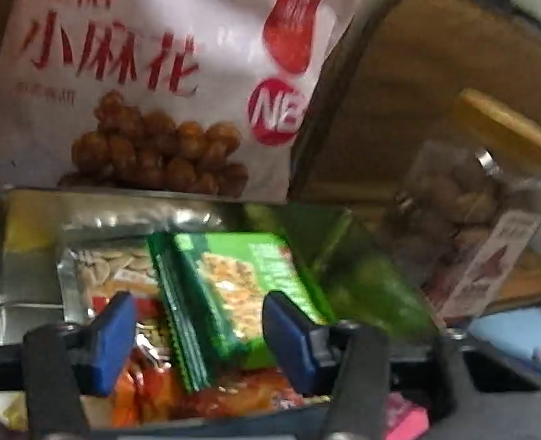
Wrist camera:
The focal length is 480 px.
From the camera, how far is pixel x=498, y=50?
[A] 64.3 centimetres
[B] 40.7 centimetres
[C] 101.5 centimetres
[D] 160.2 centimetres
[B] 40.7 centimetres
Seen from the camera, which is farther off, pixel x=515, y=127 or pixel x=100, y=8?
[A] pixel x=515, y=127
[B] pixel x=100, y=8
[A] pixel x=515, y=127
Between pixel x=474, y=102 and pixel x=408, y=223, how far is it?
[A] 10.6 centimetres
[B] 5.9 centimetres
[A] 10.6 centimetres
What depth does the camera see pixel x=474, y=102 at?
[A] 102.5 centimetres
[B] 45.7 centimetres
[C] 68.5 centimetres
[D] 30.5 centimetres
[D] 30.5 centimetres
